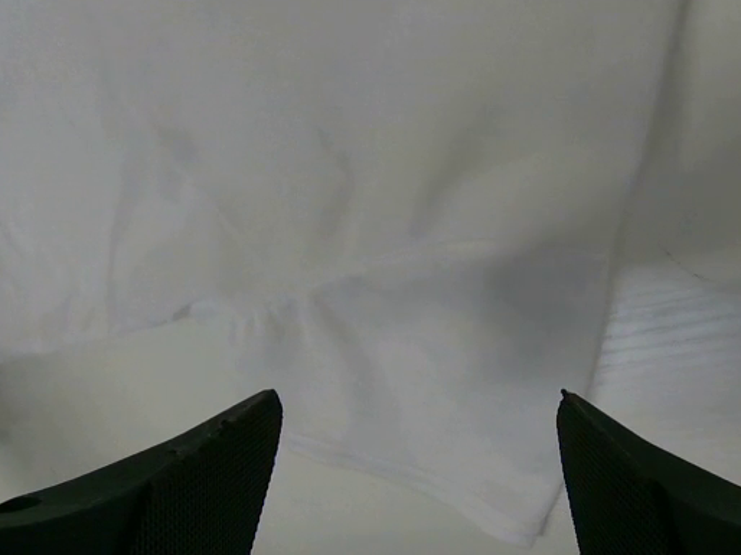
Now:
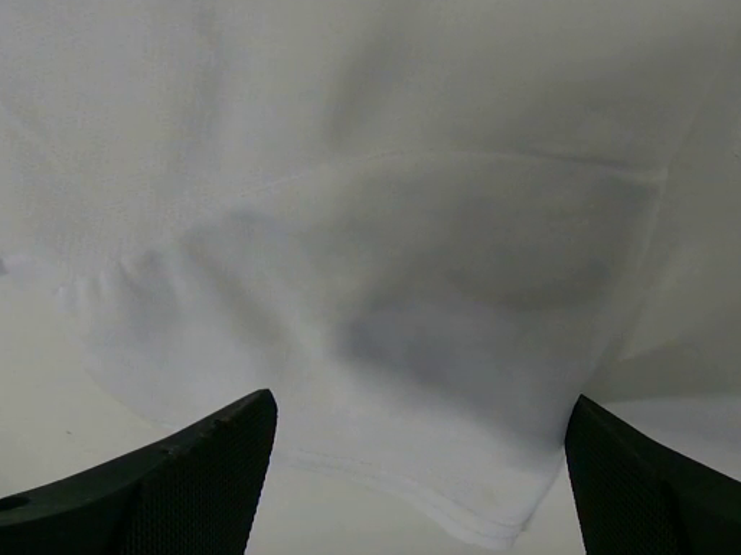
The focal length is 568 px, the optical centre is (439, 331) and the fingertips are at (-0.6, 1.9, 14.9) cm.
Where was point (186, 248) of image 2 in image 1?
[314, 301]
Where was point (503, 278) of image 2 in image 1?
[516, 327]
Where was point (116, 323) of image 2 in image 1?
[259, 351]
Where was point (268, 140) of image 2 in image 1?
[375, 232]
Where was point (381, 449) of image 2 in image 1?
[434, 458]
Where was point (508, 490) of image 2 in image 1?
[526, 492]
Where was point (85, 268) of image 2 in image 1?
[246, 312]
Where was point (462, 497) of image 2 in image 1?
[493, 499]
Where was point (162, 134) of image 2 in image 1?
[309, 226]
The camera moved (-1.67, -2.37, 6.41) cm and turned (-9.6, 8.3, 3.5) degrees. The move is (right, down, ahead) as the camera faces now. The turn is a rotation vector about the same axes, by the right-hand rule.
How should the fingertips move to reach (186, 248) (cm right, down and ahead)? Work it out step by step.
Same point in image 1: (314, 301)
Lens distortion: small
Without the rotation = (314, 301) rotated by (9.6, -8.3, -3.5) degrees = (215, 211)
Shift in y = 211 - 248 = -37 px
Pixels from centre = 211 - 331 = -120 px
Depth = (focal length * move down - pixels from centre * move ahead) / shift = (568 * (-2.37) - (-120) * 6.41) / (-37) = (-1346.16 - (-769.2)) / (-37) = -576.96 / (-37) = 15.6 cm
Right of the camera = (x - centre x) * depth / focal length = (186 - 439) * 15.6 / 568 = -6.9 cm
Down from the camera = (y - centre y) * depth / focal length = (248 - 331) * 15.6 / 568 = -2.3 cm
From the fingertips = (right, down, depth) - fingertips = (-6.9, -2.3, 15.6) - (-0.6, 1.9, 14.9) = (-6.3, -4.2, 0.7) cm
Would closing now pinch that exact spot? no
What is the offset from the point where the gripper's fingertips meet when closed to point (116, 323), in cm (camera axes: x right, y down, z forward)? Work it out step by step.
Same point in image 1: (259, 351)
Lens distortion: small
Without the rotation = (259, 351) rotated by (9.6, -8.3, -3.5) degrees = (160, 268)
Shift in y = 268 - 323 = -55 px
Pixels from centre = 268 - 331 = -63 px
Depth = (focal length * move down - pixels from centre * move ahead) / shift = (568 * (-2.37) - (-63) * 6.41) / (-55) = (-1346.16 - (-403.83)) / (-55) = -942.33 / (-55) = 17.1 cm
Right of the camera = (x - centre x) * depth / focal length = (116 - 439) * 17.1 / 568 = -9.7 cm
Down from the camera = (y - centre y) * depth / focal length = (323 - 331) * 17.1 / 568 = -0.2 cm
From the fingertips = (right, down, depth) - fingertips = (-9.7, -0.2, 17.1) - (-0.6, 1.9, 14.9) = (-9.1, -2.1, 2.2) cm
Would closing now pinch that exact spot? no
